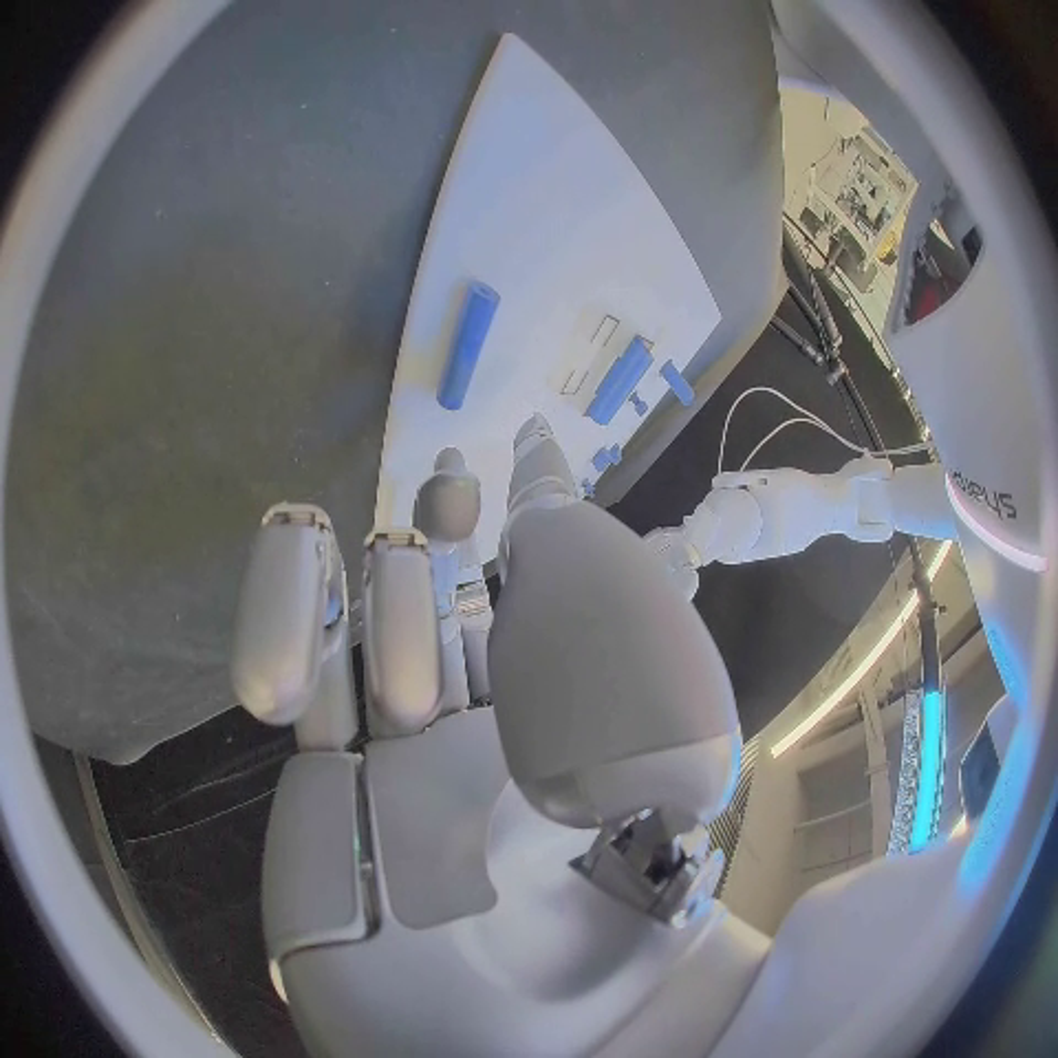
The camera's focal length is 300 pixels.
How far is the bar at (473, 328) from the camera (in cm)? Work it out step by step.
Physical size ≈ 4.9 cm
Opposite edges: (452, 408), (485, 284)
Size in the image = √((485 − 452)² + (408 − 284)²) = 128 px
Depth = focal length × physical size / size in the image = 300 × 4.9 / 128 = 11.5 cm
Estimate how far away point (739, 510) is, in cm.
36.3
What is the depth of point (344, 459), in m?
0.139
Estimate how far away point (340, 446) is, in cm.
13.1
